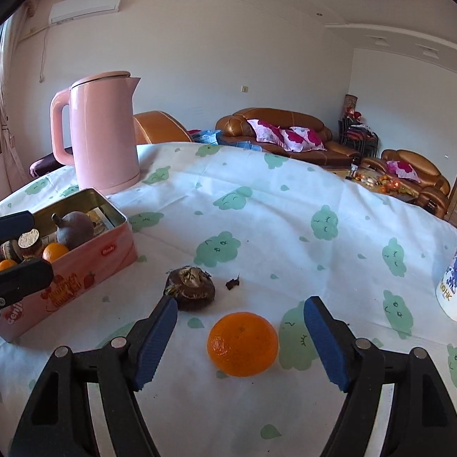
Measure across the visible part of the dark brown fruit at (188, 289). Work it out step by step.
True size ~ 3.8 cm
Edges: (181, 267), (195, 309)
Size in pixels = sqrt((195 - 181)**2 + (309 - 267)**2) = 44 px
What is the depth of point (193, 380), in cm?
12.7
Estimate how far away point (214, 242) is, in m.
0.253
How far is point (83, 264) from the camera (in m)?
0.163
